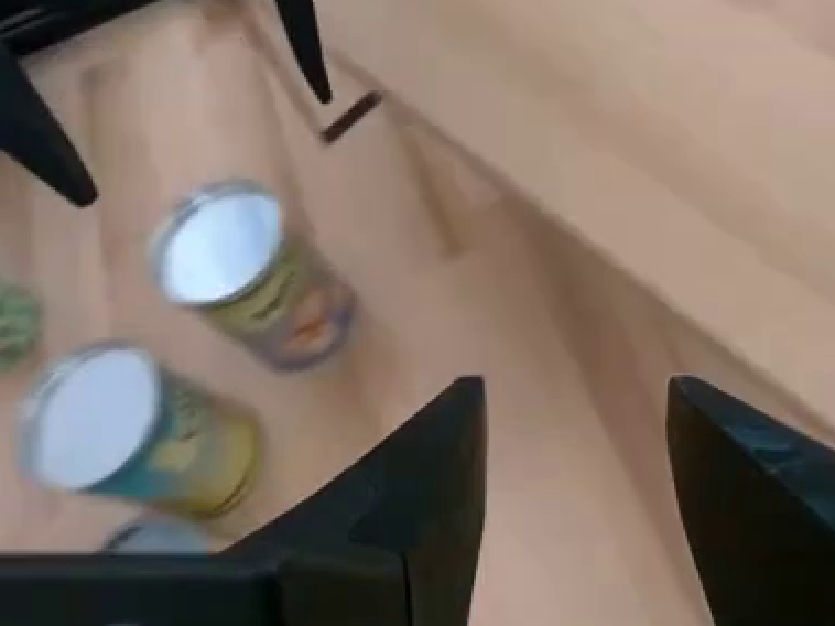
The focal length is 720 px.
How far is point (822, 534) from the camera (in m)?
0.06
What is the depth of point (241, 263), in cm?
33.5
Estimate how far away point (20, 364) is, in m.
0.45
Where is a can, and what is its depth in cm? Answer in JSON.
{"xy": [243, 272], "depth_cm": 33.3}
